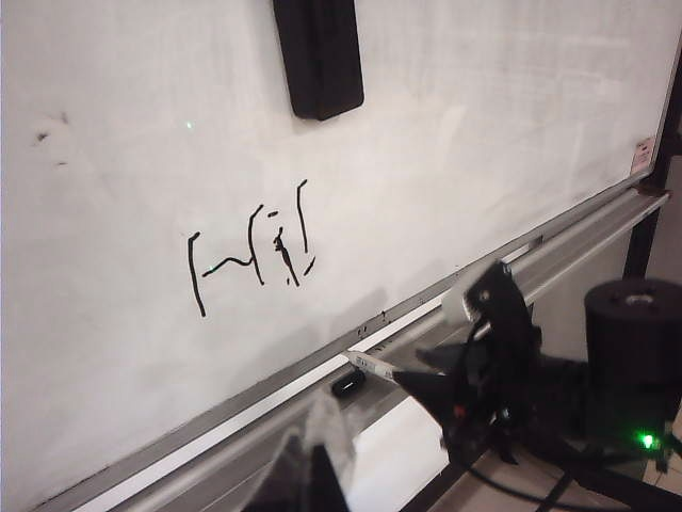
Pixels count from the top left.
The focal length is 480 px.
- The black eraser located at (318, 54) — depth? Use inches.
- Roughly 12.6 in
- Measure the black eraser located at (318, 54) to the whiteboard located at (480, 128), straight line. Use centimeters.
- Roughly 26.4 cm
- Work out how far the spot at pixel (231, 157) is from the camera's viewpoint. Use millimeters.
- Roughly 328 mm
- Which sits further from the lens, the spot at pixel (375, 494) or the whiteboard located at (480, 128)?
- The spot at pixel (375, 494)
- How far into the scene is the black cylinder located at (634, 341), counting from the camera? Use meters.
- Roughly 0.282 m
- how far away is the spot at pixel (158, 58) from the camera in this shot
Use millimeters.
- Roughly 276 mm
